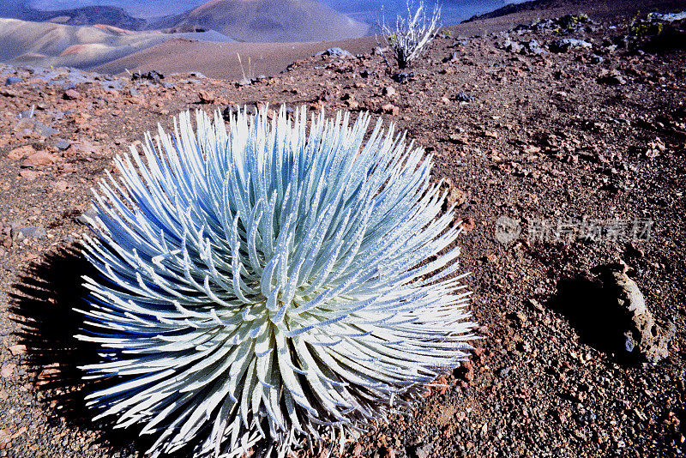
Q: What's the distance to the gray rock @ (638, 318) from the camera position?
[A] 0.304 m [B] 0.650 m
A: B
